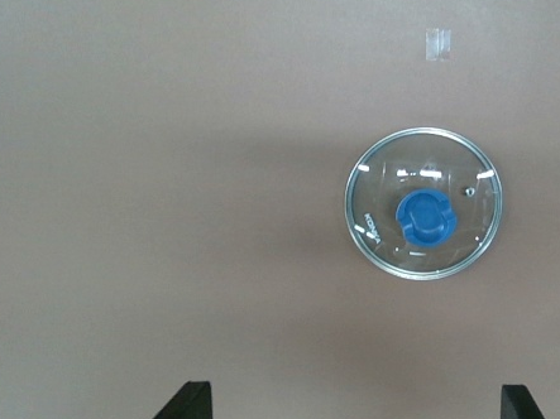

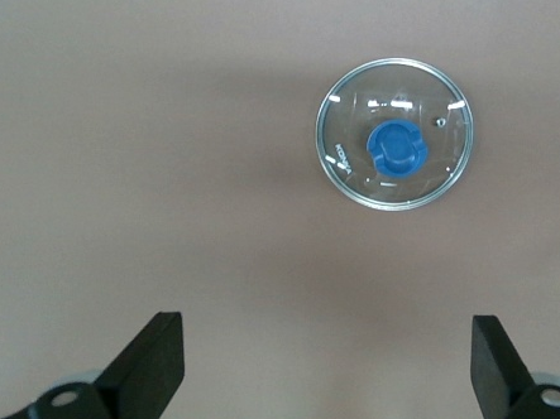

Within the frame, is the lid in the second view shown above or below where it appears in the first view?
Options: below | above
above
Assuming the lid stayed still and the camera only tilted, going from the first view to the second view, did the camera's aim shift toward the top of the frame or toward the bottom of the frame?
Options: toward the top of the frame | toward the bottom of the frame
toward the bottom of the frame
